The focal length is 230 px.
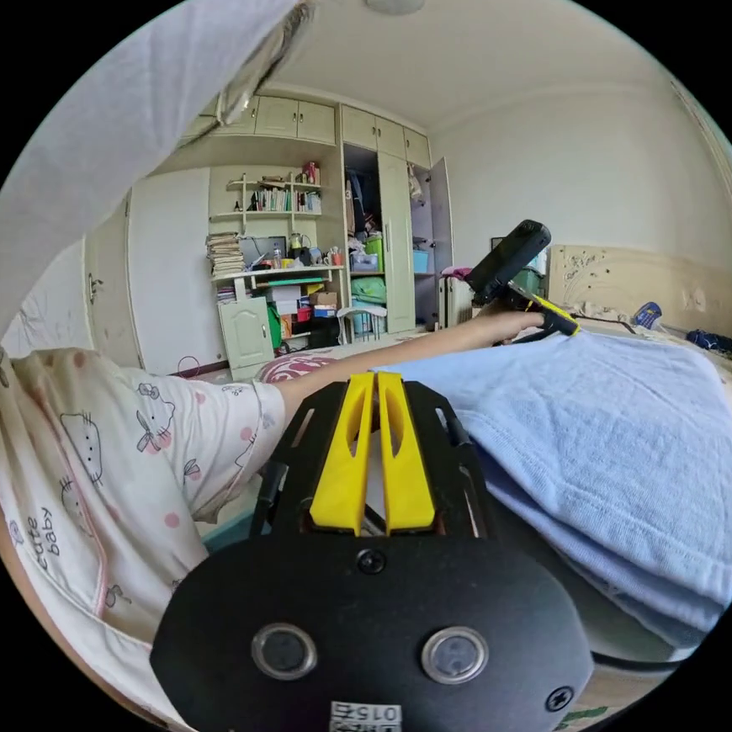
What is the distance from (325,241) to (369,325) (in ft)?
4.055

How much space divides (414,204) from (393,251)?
0.931 metres

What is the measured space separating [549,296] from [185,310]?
4083 millimetres

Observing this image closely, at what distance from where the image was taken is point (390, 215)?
265.2 cm

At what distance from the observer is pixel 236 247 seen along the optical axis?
6.513 feet

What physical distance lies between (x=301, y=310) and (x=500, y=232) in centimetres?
261.7

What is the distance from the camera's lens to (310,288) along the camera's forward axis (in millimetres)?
2783

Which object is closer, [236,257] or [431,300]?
[236,257]

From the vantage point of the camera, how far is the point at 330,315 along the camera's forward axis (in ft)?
8.666

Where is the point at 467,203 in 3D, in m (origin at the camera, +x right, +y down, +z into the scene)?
(1.308, -2.172, 2.522)

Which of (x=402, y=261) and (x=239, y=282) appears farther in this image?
(x=402, y=261)

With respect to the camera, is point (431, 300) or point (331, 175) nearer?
point (331, 175)

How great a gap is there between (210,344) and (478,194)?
3866 mm

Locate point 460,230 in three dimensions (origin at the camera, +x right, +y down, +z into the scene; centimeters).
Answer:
(124.7, -184.0, 272.0)

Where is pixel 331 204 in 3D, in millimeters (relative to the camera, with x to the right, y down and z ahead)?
(-434, -1993, 2514)

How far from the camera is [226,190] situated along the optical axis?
2164 mm

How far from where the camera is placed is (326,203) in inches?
101.94

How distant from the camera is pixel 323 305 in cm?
266.2

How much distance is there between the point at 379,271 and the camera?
2.843 m

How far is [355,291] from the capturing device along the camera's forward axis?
2808 mm

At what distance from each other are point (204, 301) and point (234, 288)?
24.83 inches
